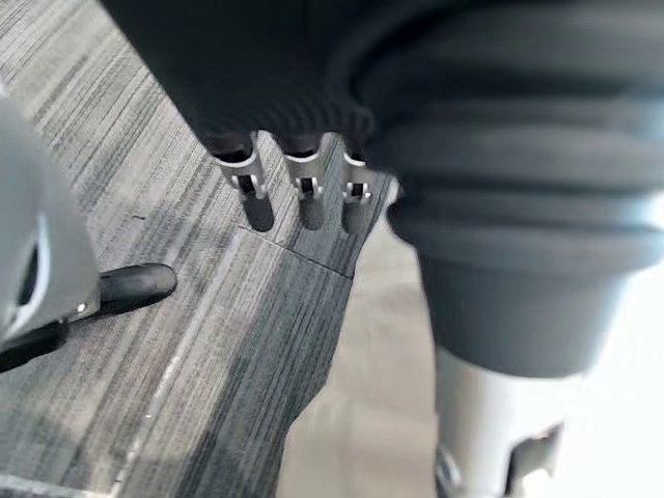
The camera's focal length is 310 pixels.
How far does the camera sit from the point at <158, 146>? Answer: around 20.8 inches
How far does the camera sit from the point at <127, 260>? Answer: around 19.2 inches
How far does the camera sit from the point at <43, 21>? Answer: around 19.7 inches
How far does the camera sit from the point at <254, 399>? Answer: around 20.5 inches
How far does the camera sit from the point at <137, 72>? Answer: around 21.1 inches
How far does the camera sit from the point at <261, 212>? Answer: around 6.7 inches
